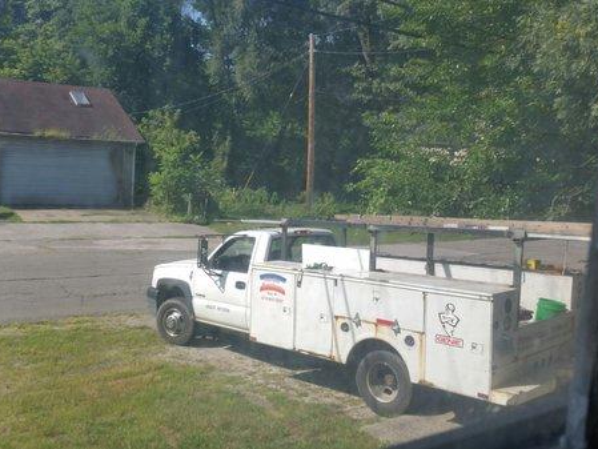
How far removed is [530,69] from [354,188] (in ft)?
16.2

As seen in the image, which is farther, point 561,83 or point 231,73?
point 231,73

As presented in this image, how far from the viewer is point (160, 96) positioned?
71.3 feet

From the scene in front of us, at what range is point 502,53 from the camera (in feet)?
43.3

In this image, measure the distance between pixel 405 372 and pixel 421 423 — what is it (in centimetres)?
55

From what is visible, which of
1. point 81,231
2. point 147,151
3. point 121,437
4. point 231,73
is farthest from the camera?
point 147,151

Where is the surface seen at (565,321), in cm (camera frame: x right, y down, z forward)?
(210, 77, 635)

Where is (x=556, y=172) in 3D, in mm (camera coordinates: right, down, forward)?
(3651, -739, 11426)

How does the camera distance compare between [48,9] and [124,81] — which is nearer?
[48,9]

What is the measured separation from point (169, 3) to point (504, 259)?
6808 mm

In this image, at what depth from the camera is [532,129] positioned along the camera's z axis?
12.7m

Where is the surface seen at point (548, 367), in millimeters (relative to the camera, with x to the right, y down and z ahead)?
(1694, 970, 5469)

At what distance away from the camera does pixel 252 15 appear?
11.4m

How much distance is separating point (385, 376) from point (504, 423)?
4673 mm

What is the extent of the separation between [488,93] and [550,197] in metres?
2.89

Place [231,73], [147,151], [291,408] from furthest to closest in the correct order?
[147,151] > [231,73] > [291,408]

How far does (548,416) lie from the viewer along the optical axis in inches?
92.8

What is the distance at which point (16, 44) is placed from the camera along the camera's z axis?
52.1 feet

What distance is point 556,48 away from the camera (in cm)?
1219

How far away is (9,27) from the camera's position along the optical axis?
1382cm

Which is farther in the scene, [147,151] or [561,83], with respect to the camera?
[147,151]

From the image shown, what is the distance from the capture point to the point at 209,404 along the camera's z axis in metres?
6.81

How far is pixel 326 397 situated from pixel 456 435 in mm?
5212
